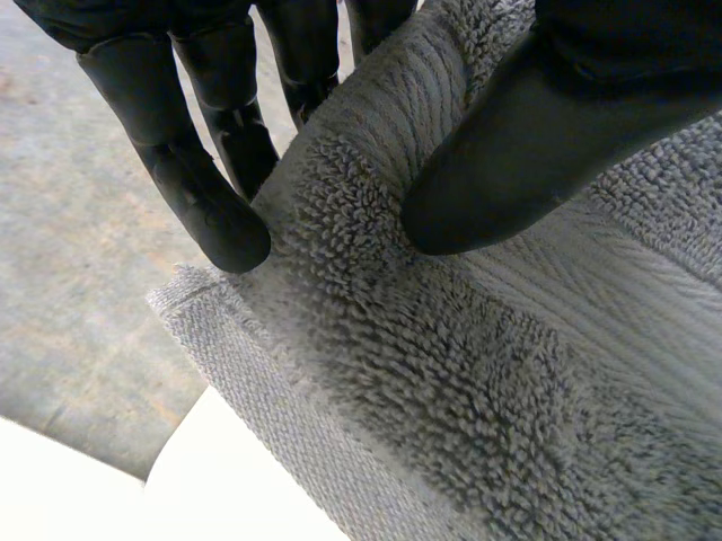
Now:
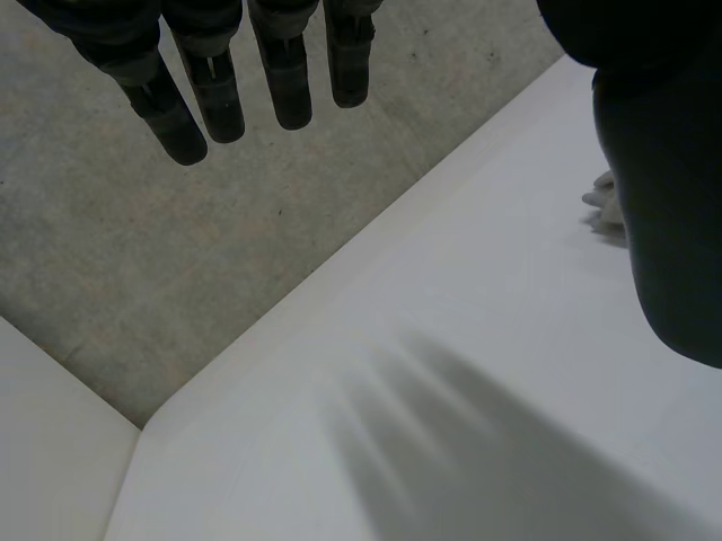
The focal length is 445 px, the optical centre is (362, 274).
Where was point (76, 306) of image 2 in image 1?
[45, 368]
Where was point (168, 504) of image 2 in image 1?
out of view
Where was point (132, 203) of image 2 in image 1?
[83, 247]
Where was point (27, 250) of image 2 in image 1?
out of view
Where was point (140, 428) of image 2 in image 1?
[144, 480]
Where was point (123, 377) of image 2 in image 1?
[113, 430]
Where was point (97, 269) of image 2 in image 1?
[60, 325]
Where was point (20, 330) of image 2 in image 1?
out of view
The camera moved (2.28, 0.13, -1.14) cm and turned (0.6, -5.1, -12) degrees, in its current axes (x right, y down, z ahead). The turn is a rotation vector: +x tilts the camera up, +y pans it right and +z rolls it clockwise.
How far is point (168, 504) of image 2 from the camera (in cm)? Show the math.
In image 1: out of view, so can't triangulate
Depth ~ 38.7 cm
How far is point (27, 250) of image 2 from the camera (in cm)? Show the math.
In image 1: out of view, so can't triangulate
Depth ~ 55.9 cm
